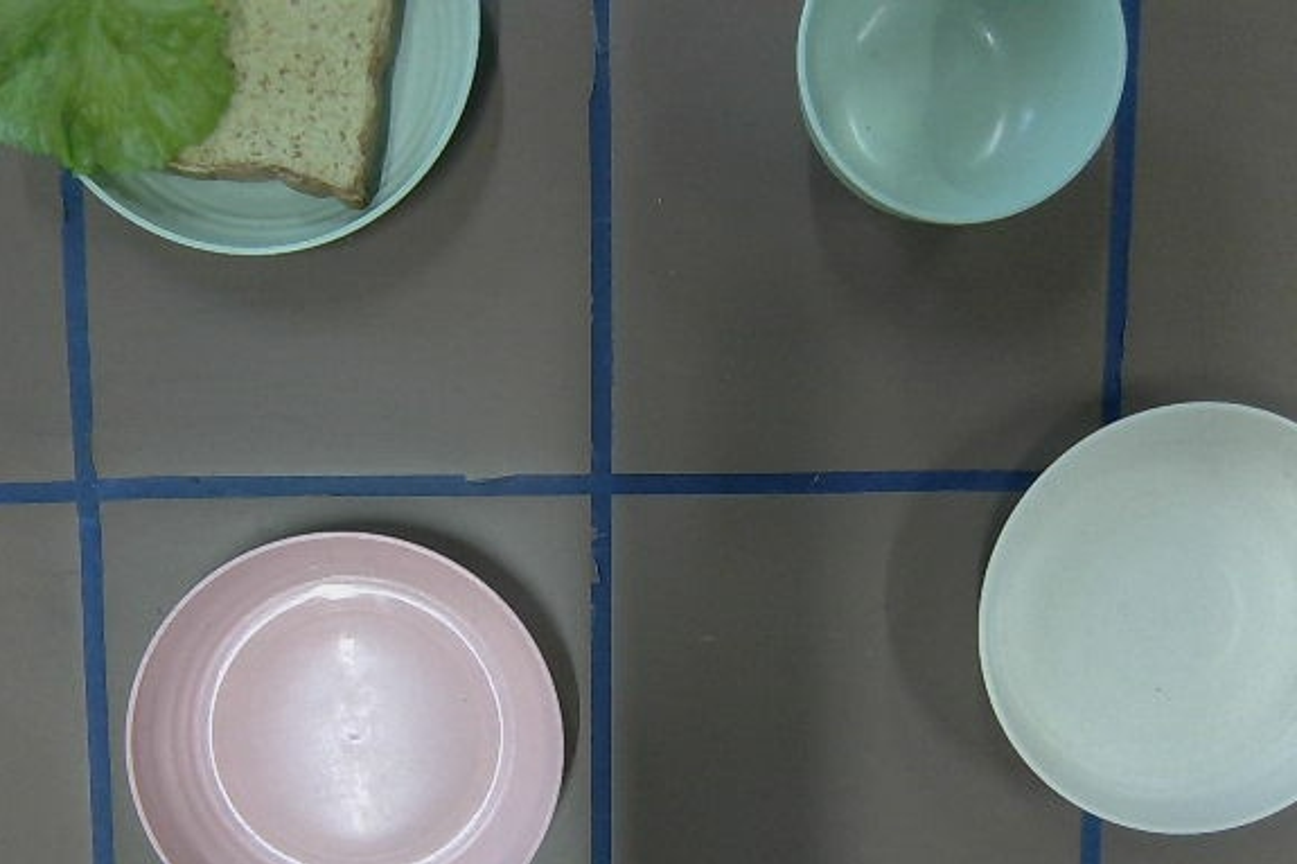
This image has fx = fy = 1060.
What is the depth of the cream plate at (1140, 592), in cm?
49.9
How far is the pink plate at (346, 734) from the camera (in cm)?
50.4
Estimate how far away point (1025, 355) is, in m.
0.49
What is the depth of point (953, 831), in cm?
52.4
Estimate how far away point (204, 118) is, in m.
0.46
